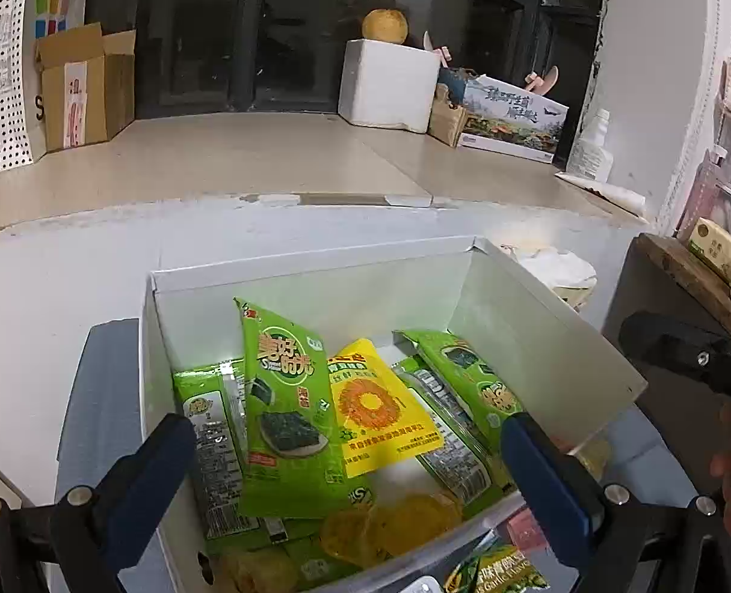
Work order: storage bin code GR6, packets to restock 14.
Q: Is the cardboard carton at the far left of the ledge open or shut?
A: Its top flaps are open.
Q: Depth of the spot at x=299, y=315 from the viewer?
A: 28.7 cm
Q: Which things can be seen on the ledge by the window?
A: There is a brown cardboard box, a white block-like box with a round yellowish-orange object on top, a printed carton, and a white bottle, among other items.
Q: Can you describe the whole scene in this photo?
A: An open container holding green and yellow snack packets sits in the foreground, with dark gripper fingers at the lower edges of the view. Behind it is a pale ledge by a dark window, with cartons and a white spray-type bottle on it.
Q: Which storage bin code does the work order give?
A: The storage bin code is GR6.
